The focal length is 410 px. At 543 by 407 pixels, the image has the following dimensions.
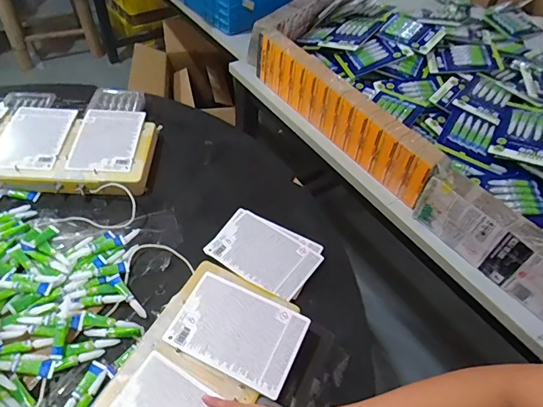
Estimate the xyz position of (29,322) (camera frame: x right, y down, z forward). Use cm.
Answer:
(-33.2, 16.4, 55.6)

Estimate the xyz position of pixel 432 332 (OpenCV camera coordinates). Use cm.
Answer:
(56.8, 45.4, 143.0)

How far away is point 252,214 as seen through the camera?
2.390 ft

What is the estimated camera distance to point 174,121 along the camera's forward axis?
2.931 ft

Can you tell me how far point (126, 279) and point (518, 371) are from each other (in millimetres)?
520

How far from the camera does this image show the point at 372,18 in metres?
1.11

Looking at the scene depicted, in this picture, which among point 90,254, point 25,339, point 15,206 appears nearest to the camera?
point 25,339

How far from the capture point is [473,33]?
107.8cm

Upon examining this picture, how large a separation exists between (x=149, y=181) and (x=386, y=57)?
65.8 centimetres

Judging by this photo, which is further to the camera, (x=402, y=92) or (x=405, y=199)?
(x=402, y=92)

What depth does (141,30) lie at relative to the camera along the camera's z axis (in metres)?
2.49

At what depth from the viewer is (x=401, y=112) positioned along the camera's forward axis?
900 millimetres

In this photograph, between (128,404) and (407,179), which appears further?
(407,179)

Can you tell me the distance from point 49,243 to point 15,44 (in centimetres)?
204.9

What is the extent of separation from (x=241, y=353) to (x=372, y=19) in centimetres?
95.7

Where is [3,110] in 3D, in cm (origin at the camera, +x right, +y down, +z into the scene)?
(-52.9, -18.3, 79.8)

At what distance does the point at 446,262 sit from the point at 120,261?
0.54 meters

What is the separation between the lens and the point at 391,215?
30.33 inches

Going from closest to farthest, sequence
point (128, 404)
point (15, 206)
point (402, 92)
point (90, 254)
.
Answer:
1. point (128, 404)
2. point (90, 254)
3. point (15, 206)
4. point (402, 92)

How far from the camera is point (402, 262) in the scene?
1468mm

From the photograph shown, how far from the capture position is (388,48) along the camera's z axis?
3.349ft

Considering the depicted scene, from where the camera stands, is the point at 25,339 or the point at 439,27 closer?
the point at 25,339

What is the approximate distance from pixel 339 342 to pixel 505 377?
0.797ft
